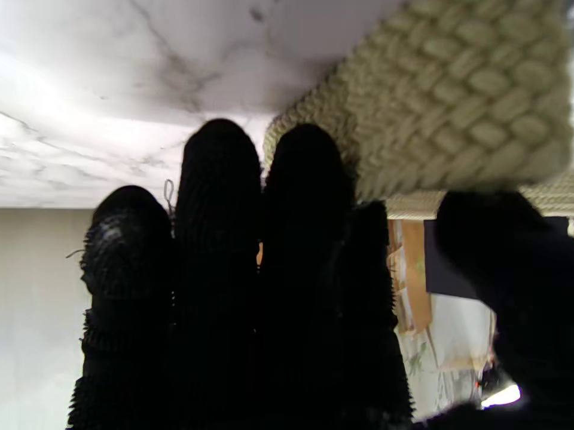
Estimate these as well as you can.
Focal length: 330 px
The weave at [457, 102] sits 5.5 cm from the camera.
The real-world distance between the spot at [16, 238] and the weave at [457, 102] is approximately 51.8 cm.
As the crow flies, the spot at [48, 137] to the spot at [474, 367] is 148.4 cm.
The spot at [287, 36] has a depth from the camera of 6.5 cm.
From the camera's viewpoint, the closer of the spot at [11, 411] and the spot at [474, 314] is the spot at [11, 411].
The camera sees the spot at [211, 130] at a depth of 7.2 cm.
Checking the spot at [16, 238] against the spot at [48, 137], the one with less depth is the spot at [48, 137].
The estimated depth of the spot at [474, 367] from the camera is 122.6 cm.
